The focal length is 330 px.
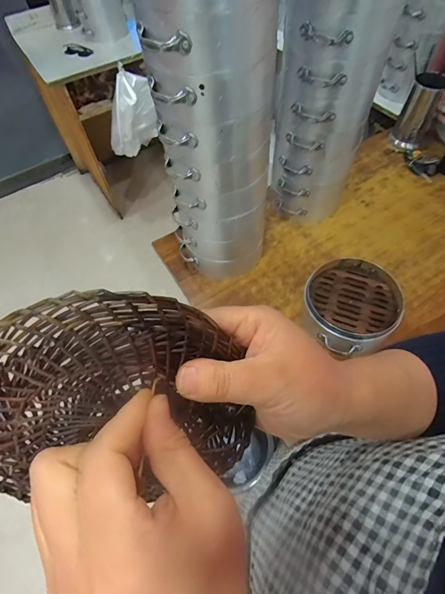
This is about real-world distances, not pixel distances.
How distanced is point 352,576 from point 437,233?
852 mm

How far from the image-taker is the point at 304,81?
62.0 centimetres

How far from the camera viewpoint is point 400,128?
1042 millimetres

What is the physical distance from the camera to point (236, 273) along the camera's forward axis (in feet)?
2.592

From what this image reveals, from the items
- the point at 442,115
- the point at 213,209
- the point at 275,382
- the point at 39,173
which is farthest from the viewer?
the point at 39,173

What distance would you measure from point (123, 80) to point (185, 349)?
1.571 metres

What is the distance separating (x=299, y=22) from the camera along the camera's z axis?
565mm

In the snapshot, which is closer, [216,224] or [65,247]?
[216,224]

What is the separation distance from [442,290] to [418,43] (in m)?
0.696

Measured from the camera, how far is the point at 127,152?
61.83 inches

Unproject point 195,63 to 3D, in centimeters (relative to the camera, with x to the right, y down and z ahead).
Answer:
(-3.5, -31.1, 44.6)

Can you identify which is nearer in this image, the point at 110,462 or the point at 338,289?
the point at 110,462

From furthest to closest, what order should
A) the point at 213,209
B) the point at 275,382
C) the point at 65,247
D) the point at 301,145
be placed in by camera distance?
1. the point at 65,247
2. the point at 301,145
3. the point at 213,209
4. the point at 275,382

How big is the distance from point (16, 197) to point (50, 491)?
2.447m

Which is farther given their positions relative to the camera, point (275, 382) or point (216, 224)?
point (216, 224)

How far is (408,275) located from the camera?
77.5 cm

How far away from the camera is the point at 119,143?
5.060 ft

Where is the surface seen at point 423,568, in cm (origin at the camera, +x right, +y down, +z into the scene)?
(10.1, 13.7, 16.9)

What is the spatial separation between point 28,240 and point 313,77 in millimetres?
1826

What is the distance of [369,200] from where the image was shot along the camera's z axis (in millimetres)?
896

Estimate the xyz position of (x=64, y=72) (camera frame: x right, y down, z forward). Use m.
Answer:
(-0.648, -0.921, 1.375)

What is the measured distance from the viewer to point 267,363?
0.183 m

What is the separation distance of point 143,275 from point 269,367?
1.463 meters
